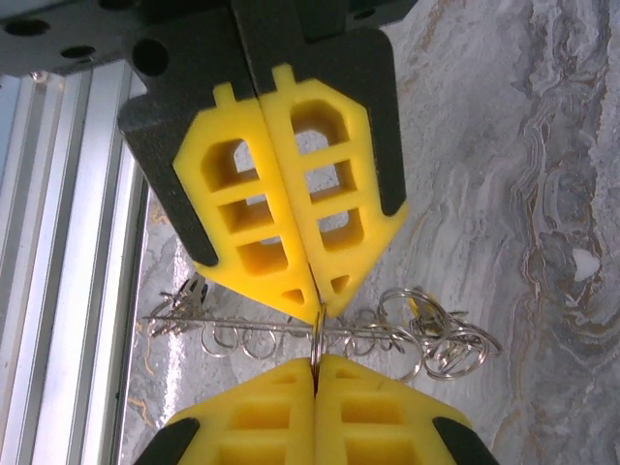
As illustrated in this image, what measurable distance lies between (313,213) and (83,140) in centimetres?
24.6

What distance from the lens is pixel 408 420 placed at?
0.063m

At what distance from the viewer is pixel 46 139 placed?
0.856 feet

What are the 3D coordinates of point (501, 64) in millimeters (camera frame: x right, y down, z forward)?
(139, -123, 274)

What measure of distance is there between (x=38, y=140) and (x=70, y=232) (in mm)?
71

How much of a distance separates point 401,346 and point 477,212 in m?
0.102

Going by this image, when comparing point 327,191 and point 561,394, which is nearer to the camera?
point 327,191

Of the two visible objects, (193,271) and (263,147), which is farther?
(193,271)

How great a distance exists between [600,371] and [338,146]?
25.7 cm

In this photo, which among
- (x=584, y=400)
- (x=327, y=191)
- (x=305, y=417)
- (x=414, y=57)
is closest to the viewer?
(x=305, y=417)

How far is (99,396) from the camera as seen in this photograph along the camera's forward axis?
230mm

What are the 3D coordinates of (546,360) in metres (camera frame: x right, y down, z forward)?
(0.148, 0.080, 0.235)

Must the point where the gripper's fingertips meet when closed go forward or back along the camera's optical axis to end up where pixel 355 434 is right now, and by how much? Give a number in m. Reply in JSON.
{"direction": "back", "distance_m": 0.034}

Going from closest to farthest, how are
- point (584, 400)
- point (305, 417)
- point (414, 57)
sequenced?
point (305, 417), point (584, 400), point (414, 57)

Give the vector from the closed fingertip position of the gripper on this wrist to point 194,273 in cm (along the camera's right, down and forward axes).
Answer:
(-7.6, -0.9, 15.0)

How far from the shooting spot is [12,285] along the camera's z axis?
0.242m

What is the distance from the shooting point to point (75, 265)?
0.806ft

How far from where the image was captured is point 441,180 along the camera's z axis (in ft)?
0.843

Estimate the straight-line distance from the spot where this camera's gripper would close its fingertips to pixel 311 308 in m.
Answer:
0.017

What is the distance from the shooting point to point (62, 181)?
256mm

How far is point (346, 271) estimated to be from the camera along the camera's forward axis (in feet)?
0.309

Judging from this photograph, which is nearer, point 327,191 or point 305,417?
point 305,417

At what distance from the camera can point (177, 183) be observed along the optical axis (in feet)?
0.251

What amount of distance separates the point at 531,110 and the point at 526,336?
0.157 metres

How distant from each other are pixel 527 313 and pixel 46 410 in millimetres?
305

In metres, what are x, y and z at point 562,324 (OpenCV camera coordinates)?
(0.161, 0.058, 0.240)

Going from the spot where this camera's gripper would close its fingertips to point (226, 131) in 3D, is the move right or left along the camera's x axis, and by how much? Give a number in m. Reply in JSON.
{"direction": "left", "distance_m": 0.018}
